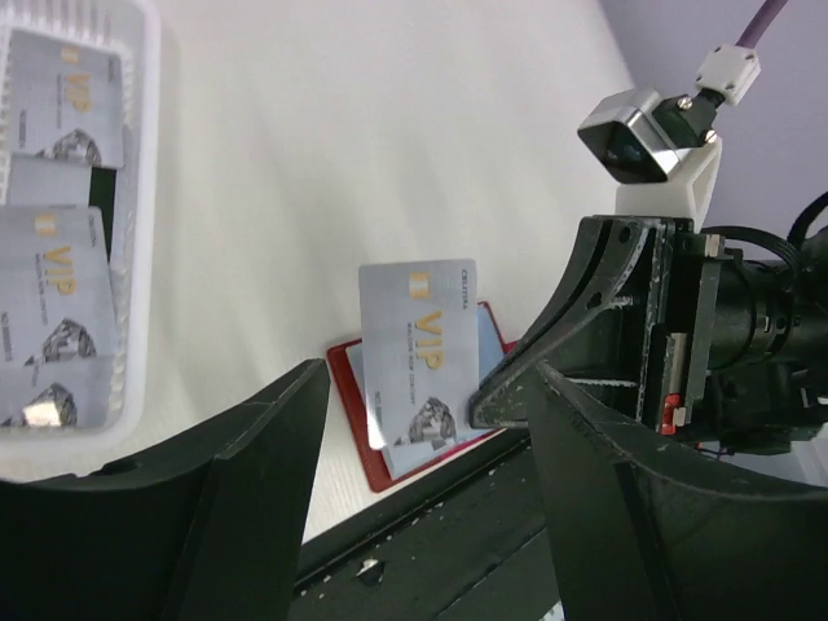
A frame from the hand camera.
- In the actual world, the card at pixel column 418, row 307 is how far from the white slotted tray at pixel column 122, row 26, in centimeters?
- Approximately 28.1 centimeters.
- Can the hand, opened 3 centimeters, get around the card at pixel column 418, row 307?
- Nope.
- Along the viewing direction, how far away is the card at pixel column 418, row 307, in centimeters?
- 22.3 centimeters, roughly.
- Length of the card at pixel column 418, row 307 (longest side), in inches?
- close to 3.3 inches
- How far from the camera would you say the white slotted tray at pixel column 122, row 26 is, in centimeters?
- The depth is 32.1 centimeters.
